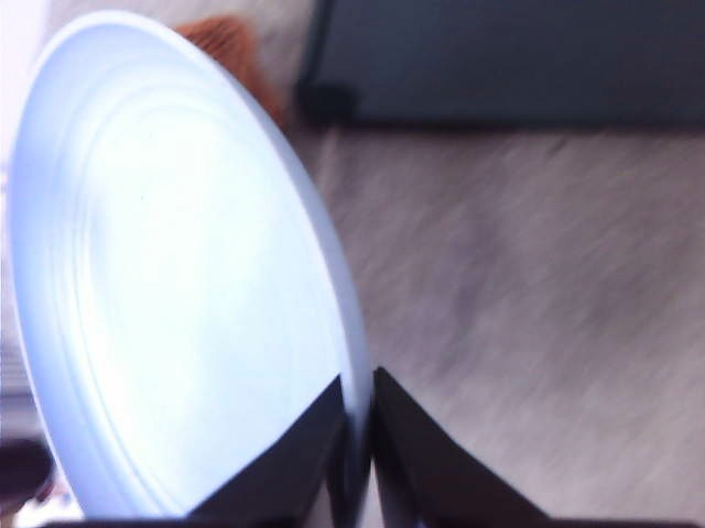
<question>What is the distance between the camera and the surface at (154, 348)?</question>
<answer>0.198 m</answer>
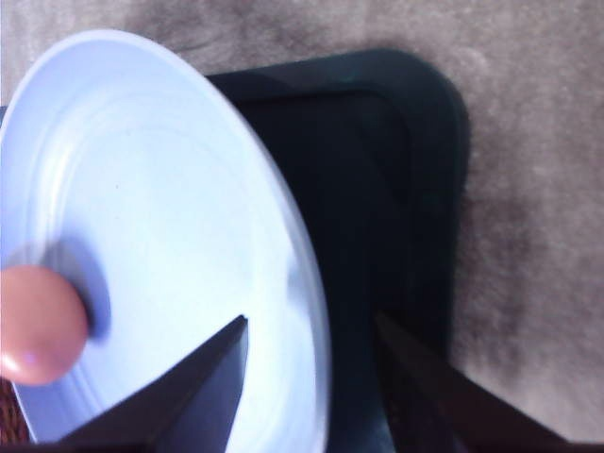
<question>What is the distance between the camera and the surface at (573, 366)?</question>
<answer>0.102 m</answer>
